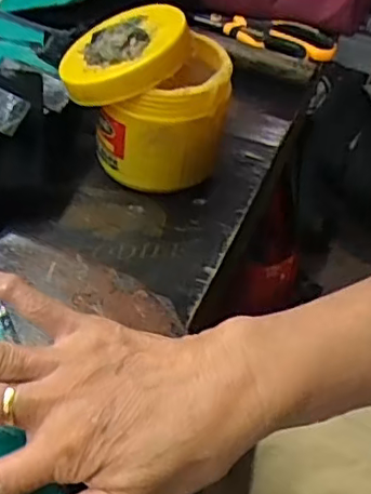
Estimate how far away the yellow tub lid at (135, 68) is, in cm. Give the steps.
Endpoints: (64, 87), (188, 25)
True span: about 9.5 cm
Span in the image = sqrt((188 - 64)^2 + (87 - 25)^2) = 139 px
Focal length: about 630 px
Distance = focal length * true span / span in the image = 630 * 9.5 / 139 = 43.1 cm
